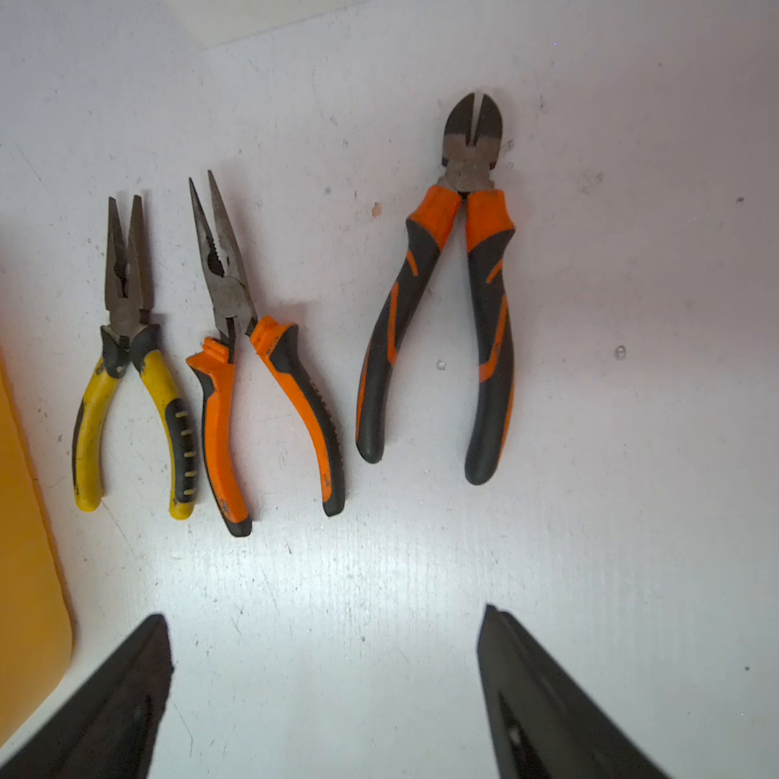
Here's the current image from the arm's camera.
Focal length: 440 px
If the yellow-handled pliers at pixel x=130, y=336 were nudged toward the picture's centre line, which way would it travel, right or left?
Right.
To get closer to the orange-and-black pliers at pixel x=472, y=152, which way should the gripper slide sideways in the camera's view, left or right?
Right.
For a vector drawn from the yellow-handled pliers at pixel x=130, y=336 to the orange-and-black pliers at pixel x=472, y=152 in image coordinates, does its horizontal component point left or right?
Right.
